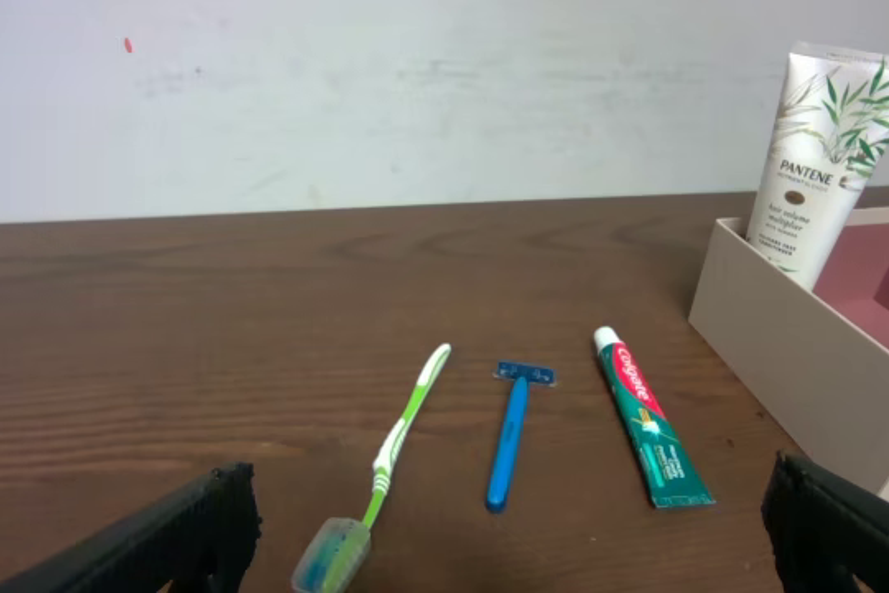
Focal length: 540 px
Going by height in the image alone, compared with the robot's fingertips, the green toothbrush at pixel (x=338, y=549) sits lower.
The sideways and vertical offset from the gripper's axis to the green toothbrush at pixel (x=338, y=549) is 0.075 m left and 0.141 m down.
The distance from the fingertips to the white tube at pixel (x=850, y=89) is 0.314 m.
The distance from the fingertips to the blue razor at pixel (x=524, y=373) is 0.271 m.
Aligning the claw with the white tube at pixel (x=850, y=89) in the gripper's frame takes 0.193 m right and 0.046 m up.
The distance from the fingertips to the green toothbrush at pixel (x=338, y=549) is 0.188 m.
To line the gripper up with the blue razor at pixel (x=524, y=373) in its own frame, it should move 0.015 m right and 0.135 m down.
